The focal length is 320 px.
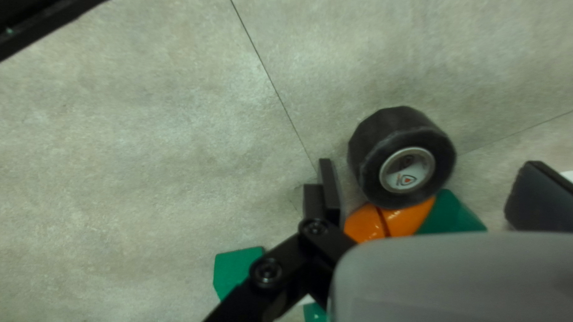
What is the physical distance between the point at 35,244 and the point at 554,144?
1.196 feet

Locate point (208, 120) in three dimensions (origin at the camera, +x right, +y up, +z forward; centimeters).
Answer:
(-4.5, 2.4, 18.3)

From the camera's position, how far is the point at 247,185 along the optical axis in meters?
0.211

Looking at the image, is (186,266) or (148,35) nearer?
(148,35)

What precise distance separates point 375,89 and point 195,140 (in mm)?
109

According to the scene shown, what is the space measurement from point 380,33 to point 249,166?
107 mm

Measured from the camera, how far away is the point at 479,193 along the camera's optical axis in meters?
0.238

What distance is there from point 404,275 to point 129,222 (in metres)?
0.200

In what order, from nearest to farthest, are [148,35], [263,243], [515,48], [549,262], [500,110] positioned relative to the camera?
1. [549,262]
2. [148,35]
3. [515,48]
4. [500,110]
5. [263,243]

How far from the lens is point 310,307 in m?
0.291

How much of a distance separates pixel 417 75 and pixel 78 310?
31.3cm

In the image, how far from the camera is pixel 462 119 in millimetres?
201

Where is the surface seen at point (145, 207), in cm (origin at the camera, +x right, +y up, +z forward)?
(-9.4, -3.0, 21.2)

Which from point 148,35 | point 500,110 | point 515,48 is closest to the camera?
point 148,35

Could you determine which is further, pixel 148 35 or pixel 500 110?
pixel 500 110

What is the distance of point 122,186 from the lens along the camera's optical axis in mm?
202

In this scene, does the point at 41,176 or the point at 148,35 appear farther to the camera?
the point at 41,176

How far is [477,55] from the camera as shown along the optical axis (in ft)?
0.586

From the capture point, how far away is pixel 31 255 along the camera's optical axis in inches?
8.89

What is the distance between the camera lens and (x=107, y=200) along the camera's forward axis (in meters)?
0.206

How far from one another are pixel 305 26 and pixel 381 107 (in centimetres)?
6.6

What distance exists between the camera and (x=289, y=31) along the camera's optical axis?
161 millimetres

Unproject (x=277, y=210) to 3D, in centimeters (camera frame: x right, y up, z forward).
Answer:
(-0.6, -3.5, 22.6)
